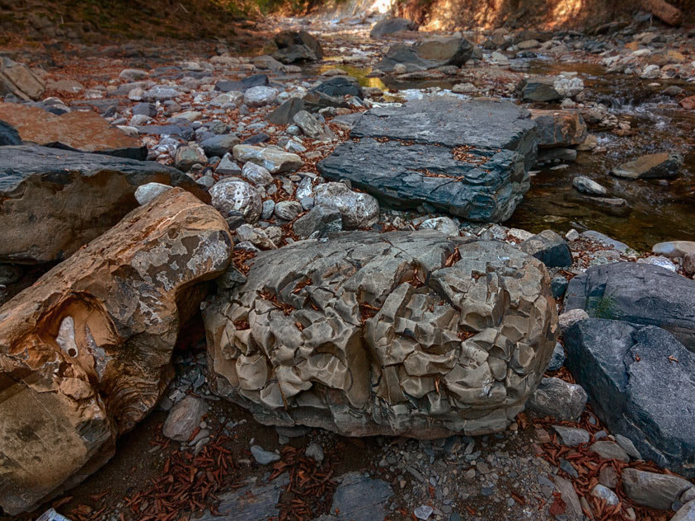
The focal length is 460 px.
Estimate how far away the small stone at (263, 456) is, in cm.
178.3
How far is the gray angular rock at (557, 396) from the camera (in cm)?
194.9
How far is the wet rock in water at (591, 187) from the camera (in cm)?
456.6
